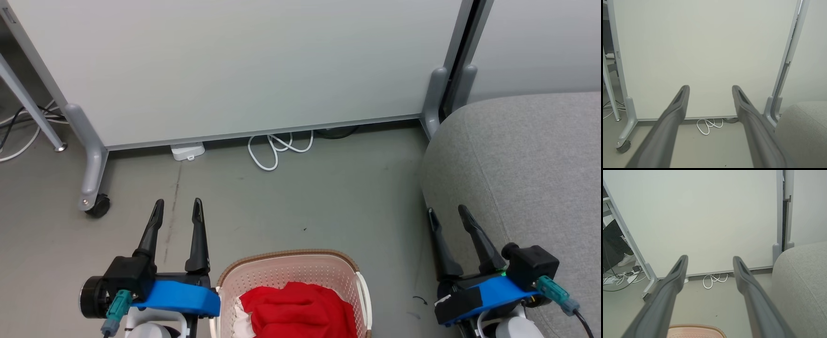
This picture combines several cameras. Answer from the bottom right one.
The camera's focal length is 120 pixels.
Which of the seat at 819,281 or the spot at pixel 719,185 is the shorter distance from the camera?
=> seat at 819,281
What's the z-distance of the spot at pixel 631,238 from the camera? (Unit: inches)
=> 32
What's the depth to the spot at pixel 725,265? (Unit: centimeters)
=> 83
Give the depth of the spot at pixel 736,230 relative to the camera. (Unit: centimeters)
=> 70
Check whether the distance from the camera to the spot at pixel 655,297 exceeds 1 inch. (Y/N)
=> Y
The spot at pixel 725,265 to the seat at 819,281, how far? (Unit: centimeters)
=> 58
